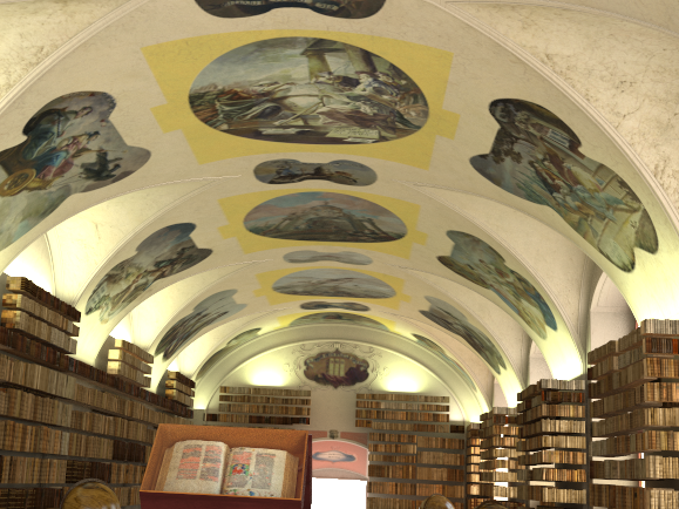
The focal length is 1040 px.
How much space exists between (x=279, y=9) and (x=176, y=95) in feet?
10.1

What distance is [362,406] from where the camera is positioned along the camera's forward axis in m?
38.2

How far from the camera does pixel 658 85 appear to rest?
13.2 m

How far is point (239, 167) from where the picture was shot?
1982cm

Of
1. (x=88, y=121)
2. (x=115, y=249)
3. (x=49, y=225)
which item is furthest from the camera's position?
(x=115, y=249)

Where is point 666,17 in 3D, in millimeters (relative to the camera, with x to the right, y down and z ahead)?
(3277, -2386, 10628)

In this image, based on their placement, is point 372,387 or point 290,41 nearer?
point 290,41

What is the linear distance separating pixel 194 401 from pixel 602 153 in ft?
89.3

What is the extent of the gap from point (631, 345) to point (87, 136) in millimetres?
8703

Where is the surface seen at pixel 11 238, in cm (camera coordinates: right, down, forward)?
(-556, -27, 1732)

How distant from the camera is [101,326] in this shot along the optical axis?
2457 centimetres

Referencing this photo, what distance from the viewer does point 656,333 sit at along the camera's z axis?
1366 cm

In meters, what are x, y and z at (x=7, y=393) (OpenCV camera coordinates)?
(-5.71, 2.39, 17.62)

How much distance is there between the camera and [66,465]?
21094mm

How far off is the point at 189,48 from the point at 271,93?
2.22m

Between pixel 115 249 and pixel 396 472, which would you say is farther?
pixel 396 472

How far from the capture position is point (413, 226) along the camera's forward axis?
23.4 meters

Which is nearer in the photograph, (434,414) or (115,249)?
(115,249)

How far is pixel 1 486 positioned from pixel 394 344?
22.0 metres

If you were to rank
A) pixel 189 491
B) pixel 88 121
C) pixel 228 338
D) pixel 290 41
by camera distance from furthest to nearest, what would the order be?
pixel 228 338 → pixel 88 121 → pixel 290 41 → pixel 189 491

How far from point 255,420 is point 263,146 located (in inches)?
827

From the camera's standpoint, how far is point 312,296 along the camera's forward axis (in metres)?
34.0

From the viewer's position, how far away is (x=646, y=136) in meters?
13.7
